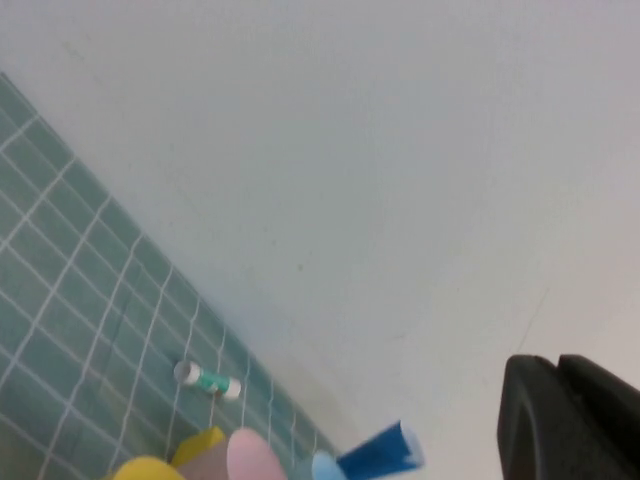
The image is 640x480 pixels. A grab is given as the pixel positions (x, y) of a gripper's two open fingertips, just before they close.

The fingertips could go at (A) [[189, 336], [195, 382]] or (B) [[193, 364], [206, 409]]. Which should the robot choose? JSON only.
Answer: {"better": "B", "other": "finger_hits_object"}

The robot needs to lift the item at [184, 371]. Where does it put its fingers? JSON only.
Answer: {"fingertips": [[201, 361], [208, 417]]}

